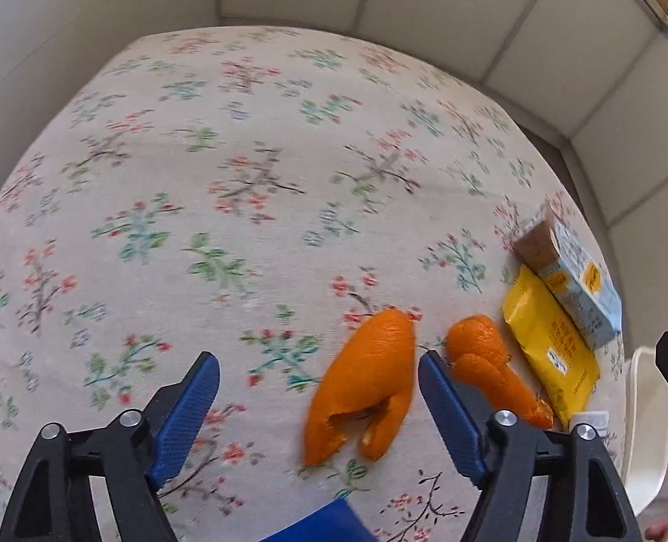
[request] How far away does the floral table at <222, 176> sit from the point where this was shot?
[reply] About 17.4 cm from the camera.
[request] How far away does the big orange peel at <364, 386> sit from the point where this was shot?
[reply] About 12.6 cm from the camera.
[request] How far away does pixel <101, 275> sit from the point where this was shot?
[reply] About 13.6 cm from the camera.
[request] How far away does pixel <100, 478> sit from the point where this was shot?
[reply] About 9.4 cm from the camera.
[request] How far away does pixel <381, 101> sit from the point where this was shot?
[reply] About 23.1 cm from the camera.
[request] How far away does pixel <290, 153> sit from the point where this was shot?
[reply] About 19.0 cm from the camera.
